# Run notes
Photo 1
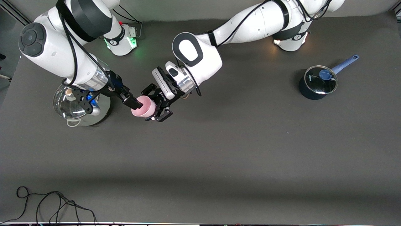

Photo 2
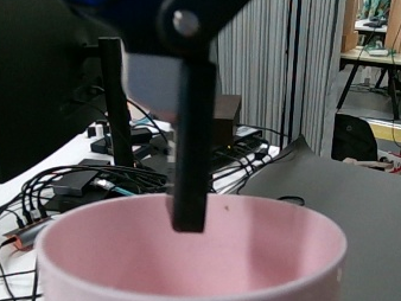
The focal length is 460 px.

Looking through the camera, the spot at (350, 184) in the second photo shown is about 1022 millimeters away.
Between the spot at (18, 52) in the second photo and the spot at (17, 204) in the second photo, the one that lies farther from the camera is the spot at (17, 204) in the second photo.
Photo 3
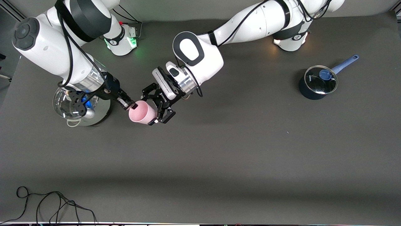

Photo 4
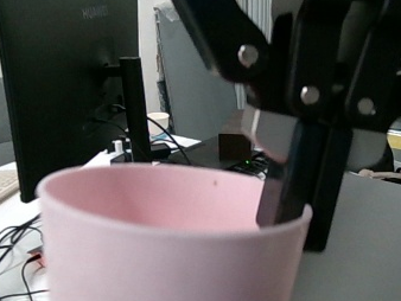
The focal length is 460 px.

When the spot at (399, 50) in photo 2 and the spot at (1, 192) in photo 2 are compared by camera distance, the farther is the spot at (399, 50) in photo 2.
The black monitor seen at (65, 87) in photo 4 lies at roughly 812 millimeters from the camera.
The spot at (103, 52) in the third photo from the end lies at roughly 898 millimeters from the camera.
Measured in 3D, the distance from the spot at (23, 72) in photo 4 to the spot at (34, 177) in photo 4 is 164 millimeters.
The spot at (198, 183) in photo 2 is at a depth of 116 millimeters.
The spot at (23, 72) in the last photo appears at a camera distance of 701 millimeters.
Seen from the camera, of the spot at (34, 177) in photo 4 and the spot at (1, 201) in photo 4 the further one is the spot at (1, 201) in photo 4.
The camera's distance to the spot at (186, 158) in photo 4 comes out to 1151 millimeters.
